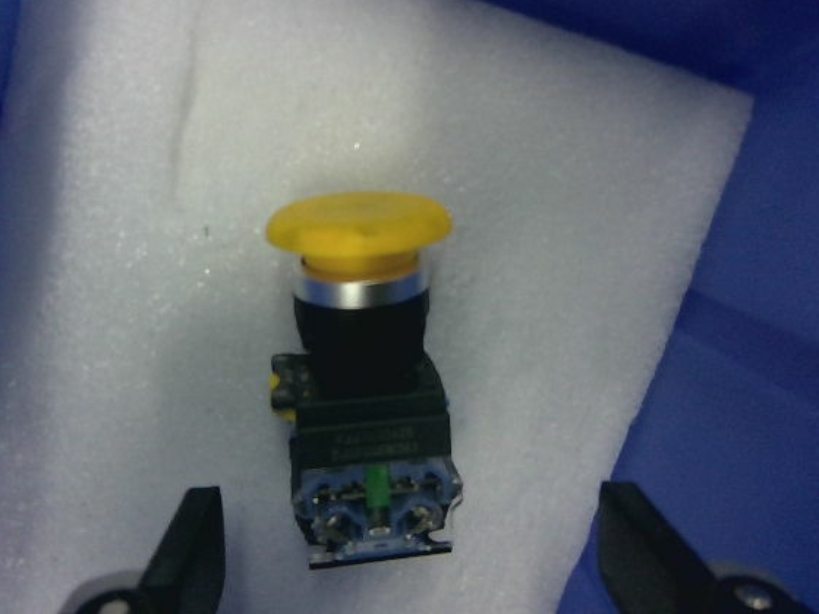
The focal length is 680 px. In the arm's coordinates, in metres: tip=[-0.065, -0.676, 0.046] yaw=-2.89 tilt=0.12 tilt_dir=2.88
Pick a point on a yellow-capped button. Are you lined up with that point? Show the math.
Yellow-capped button: pixel (355, 233)
Where the gripper would land: (406, 508)
Offset right in the picture ≈ -0.012 m
Offset up in the picture ≈ 0.068 m
Picture right, in the arm's axes = (cos(yaw), sin(yaw)) = (cos(-2.89), sin(-2.89)) = (-0.969, -0.249)
Picture up, in the arm's axes = (-sin(yaw), cos(yaw)) = (0.249, -0.969)
Move = offset right × picture right + offset up × picture up = -0.012 × (-0.969, -0.249) + 0.068 × (0.249, -0.969) = (0.029, -0.063) m
Goal = tip + move = (-0.065, -0.676) + (0.029, -0.063) = (-0.036, -0.739) m
Distance to move = √(0.029² + (-0.063)²) = 0.069 m
Lined up (within 0.02 m)? 0.069 ≥ 0.02, so no
